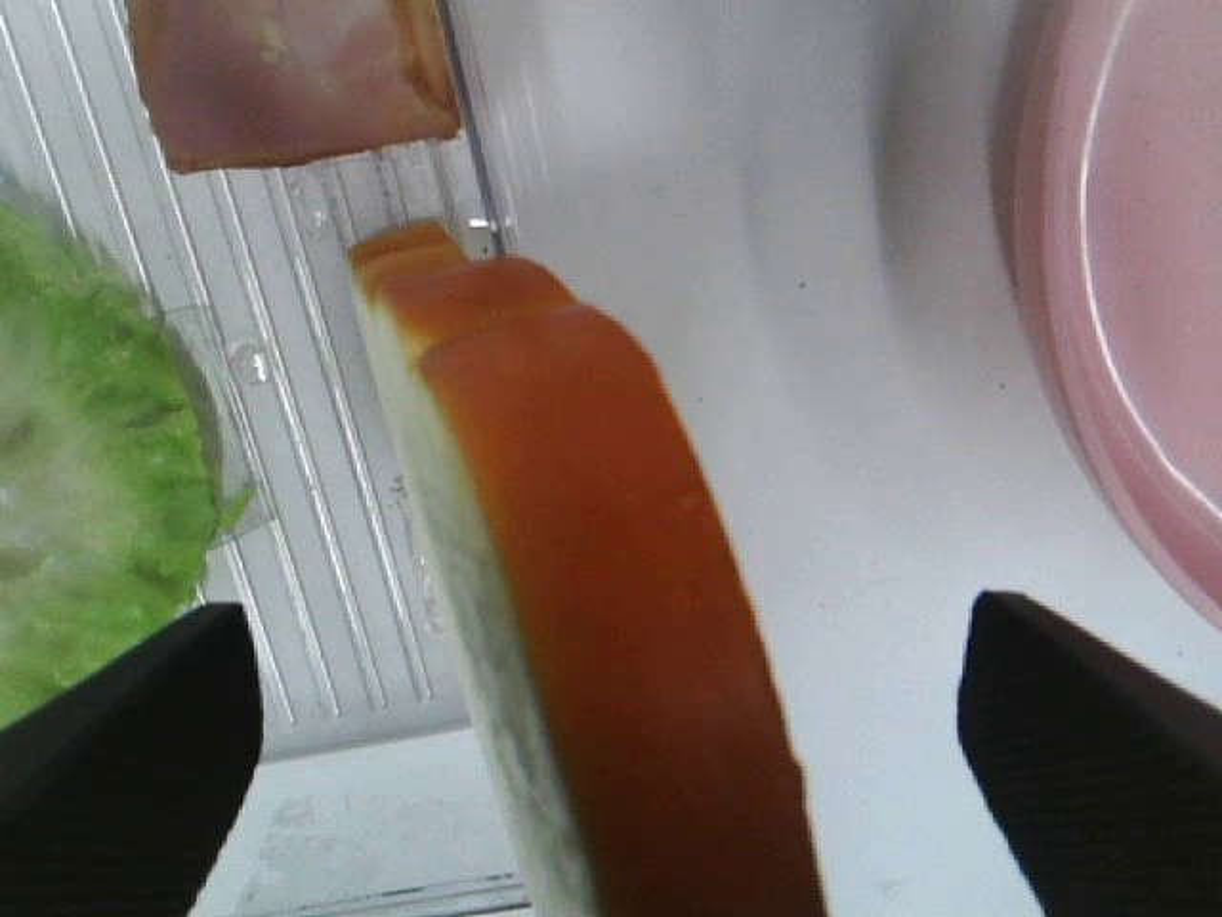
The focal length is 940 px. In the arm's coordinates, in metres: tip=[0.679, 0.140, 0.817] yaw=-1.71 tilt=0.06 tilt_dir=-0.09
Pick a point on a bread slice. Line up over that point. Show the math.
Bread slice: pixel (625, 711)
Going straight down, the gripper lands at: (606, 664)
Offset right in the image: about 0.000 m
Offset up in the image: about 0.024 m, ignoring height (the point only appears below the landing spot because of the viewpoint)
Image right, in the arm's axes = (cos(yaw), sin(yaw)) = (cos(-1.71), sin(-1.71)) = (-0.139, -0.990)
Image up, in the arm's axes = (-sin(yaw), cos(yaw)) = (0.990, -0.139)
Move = offset right * image right + offset up * image up = 0.000 * (-0.139, -0.990) + 0.024 * (0.990, -0.139) = (0.024, -0.003) m
Target = tip + move = (0.679, 0.140) + (0.024, -0.003) = (0.703, 0.137) m
Distance to move = sqrt(0.024^2 + (-0.003)^2) = 0.024 m
Already lined up (within 0.02 m)? 0.024 >= 0.02, so no
